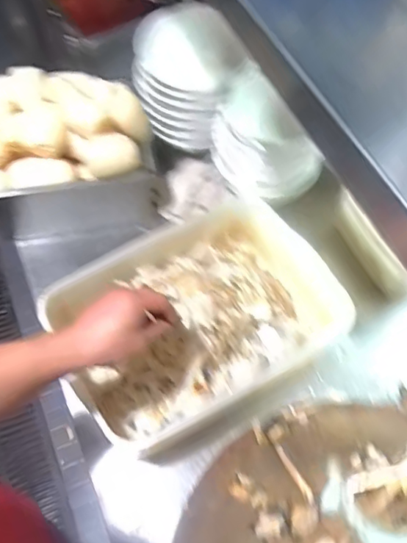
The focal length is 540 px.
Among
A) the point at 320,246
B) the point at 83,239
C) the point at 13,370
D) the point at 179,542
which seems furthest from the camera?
the point at 320,246

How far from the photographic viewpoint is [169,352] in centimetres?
71.5

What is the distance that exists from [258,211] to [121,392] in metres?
0.349

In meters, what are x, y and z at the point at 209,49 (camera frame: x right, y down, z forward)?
(0.009, -0.390, 1.000)

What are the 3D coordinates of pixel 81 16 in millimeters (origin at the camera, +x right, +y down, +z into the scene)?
(-263, -539, 1192)

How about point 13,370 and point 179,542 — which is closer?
point 13,370

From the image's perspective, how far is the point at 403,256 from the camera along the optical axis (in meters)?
0.688

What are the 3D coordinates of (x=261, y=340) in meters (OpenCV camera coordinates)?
(0.082, 0.103, 0.769)

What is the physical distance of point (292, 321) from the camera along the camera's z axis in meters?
0.802

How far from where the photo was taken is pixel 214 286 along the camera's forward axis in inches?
30.71

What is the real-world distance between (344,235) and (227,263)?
247 millimetres

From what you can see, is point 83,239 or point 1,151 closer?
point 1,151

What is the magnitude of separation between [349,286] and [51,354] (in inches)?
26.70

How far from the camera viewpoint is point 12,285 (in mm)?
1848

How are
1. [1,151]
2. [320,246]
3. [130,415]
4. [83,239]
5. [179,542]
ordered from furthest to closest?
[320,246] > [83,239] > [1,151] > [130,415] > [179,542]

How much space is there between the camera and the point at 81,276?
757mm

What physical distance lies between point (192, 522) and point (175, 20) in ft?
2.726

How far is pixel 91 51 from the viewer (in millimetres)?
1085

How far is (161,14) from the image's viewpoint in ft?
3.250

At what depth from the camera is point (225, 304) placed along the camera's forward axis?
772 millimetres

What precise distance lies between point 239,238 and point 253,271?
2.26 inches

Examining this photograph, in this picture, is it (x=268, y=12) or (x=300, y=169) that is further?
(x=300, y=169)

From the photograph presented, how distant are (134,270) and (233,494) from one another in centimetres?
36.3
